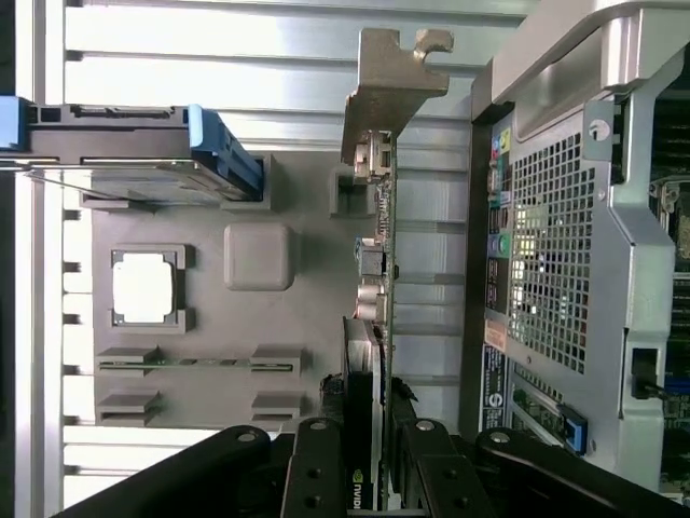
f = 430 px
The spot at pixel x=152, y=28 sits 32.0 cm from the camera.
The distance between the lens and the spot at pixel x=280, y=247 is 17.9 cm.
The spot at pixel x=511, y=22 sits 32.0 cm from the camera.
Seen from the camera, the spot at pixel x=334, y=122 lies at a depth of 32.3 cm.
